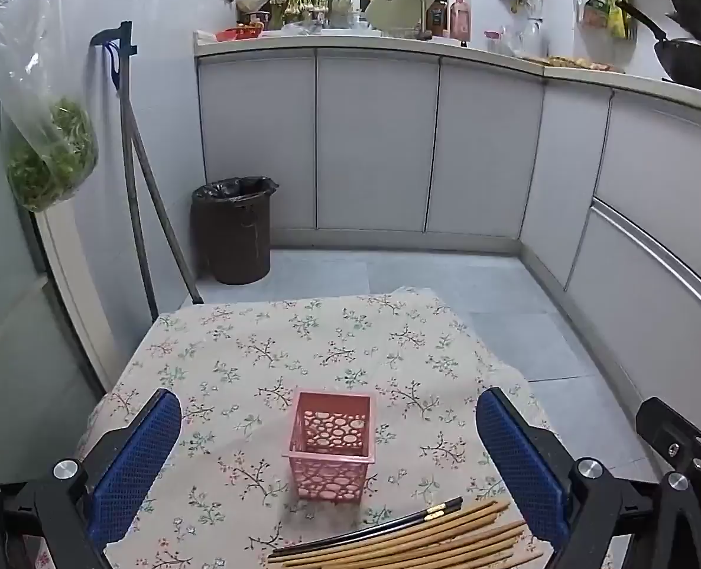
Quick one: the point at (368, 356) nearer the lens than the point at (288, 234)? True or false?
True.
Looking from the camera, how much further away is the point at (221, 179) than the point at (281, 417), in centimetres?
Approx. 80.5 centimeters.
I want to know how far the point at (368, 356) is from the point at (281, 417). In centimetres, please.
Approx. 15.8 centimeters.
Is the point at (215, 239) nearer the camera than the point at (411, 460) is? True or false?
False.
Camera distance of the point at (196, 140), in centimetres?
Approx. 109.6 centimeters.
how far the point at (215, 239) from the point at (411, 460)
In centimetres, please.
Approx. 92.3 centimeters.
